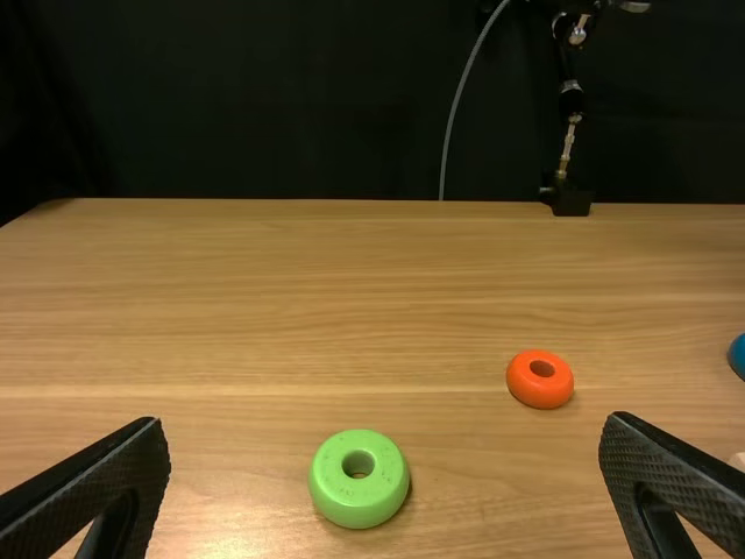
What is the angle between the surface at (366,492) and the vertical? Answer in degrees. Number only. 86
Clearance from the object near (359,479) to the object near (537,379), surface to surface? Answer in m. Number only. 0.097
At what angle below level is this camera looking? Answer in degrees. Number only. 31
